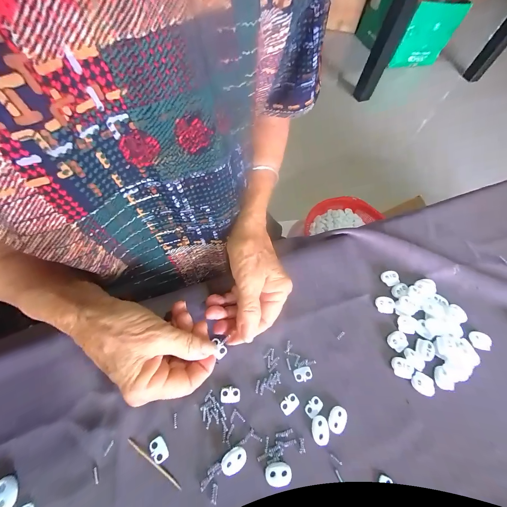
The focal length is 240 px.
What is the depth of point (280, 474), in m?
0.20
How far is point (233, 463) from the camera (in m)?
0.20
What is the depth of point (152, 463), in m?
0.20
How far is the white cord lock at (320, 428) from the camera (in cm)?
22.3
